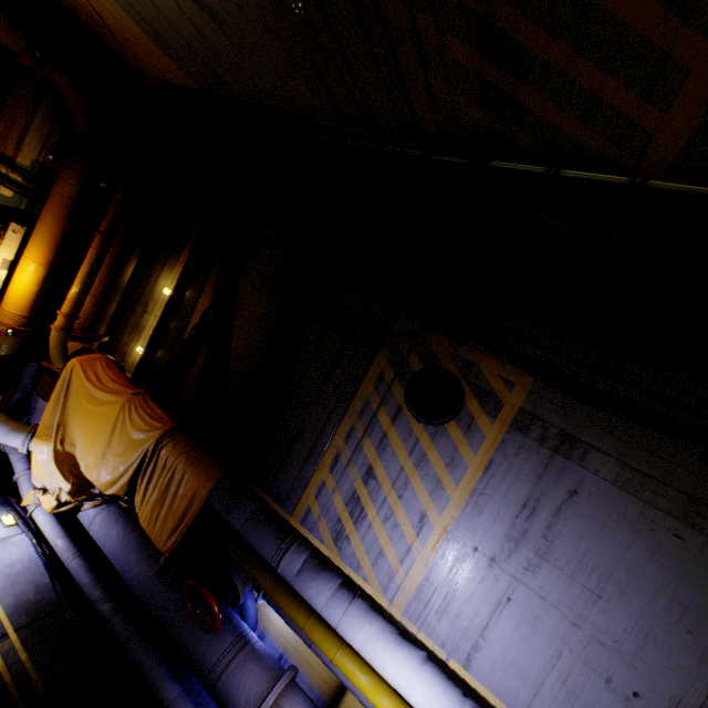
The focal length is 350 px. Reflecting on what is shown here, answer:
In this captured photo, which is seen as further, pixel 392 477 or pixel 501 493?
pixel 392 477

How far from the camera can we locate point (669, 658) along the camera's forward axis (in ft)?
12.2

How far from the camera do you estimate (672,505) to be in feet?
12.7

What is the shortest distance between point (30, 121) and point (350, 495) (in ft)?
25.1

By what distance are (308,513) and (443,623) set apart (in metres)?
2.33

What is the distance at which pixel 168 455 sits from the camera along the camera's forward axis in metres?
5.18

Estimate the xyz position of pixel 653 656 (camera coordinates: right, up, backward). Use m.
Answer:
(3.20, -3.23, -3.78)

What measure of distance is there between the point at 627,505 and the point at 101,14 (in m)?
8.89

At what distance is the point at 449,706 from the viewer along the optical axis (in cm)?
342

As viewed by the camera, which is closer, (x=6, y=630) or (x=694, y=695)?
(x=694, y=695)

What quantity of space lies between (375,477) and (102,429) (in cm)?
445

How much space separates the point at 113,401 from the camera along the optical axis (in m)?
5.75

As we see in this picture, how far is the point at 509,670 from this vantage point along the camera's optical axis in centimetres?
426

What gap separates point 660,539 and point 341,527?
388 cm

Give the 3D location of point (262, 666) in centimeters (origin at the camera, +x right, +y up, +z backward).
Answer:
(-115, -395, -448)

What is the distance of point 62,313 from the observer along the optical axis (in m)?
6.01

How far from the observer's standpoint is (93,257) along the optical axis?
6039 mm

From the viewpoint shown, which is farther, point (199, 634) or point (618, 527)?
point (199, 634)

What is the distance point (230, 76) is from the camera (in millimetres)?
4453

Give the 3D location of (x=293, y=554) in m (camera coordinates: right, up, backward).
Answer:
(-0.73, -2.43, -4.29)

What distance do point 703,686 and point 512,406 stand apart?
3243 millimetres
